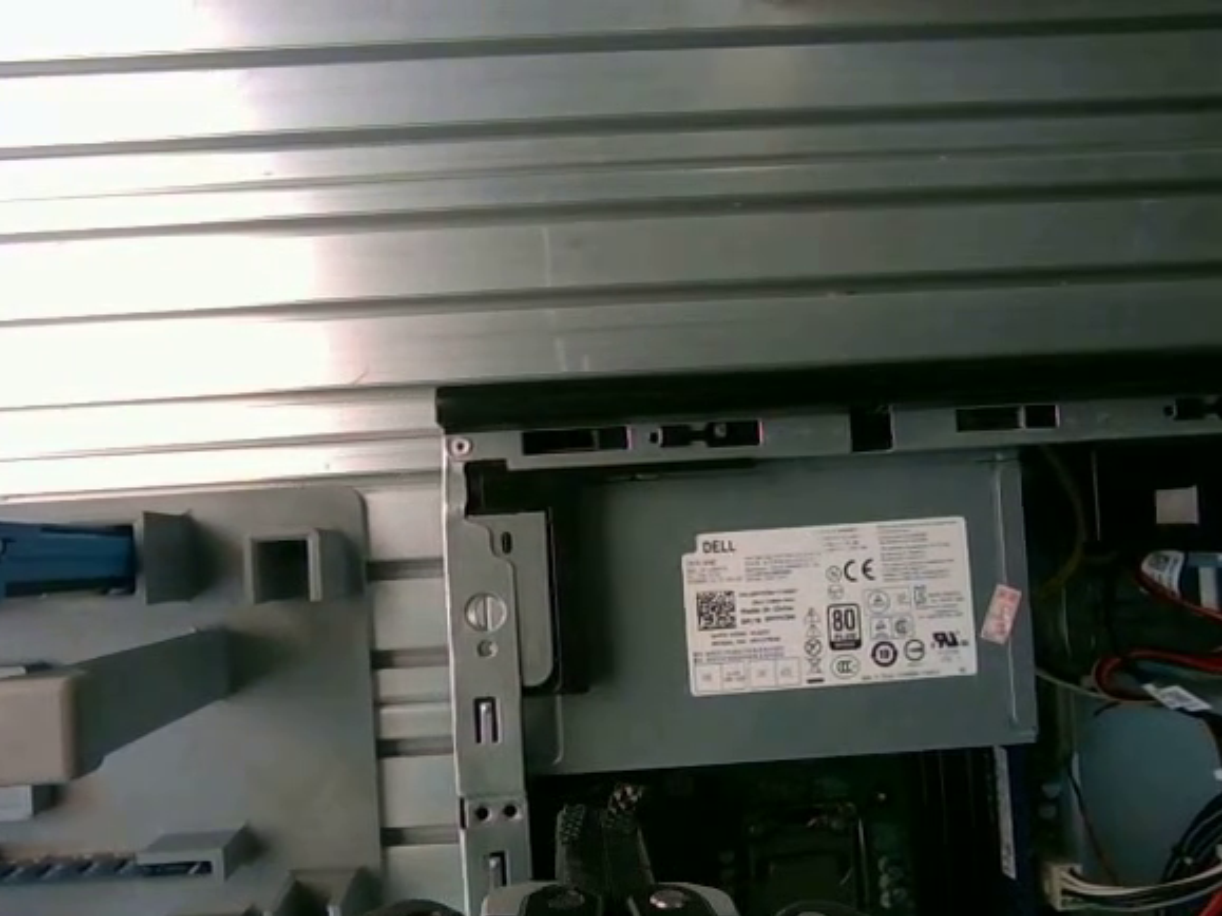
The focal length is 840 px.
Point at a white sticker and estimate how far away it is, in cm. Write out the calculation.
Position in the image: (841, 602)
Edges: (687, 615), (971, 596)
Apparent size = √((971 − 687)² + (615 − 596)²) = 285 px
Real size ≈ 7.7 cm
Depth = focal length × real size / apparent size = 840 × 7.7 / 285 = 22.7 cm
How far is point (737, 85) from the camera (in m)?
0.386
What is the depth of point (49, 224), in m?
0.377
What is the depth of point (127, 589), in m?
0.333
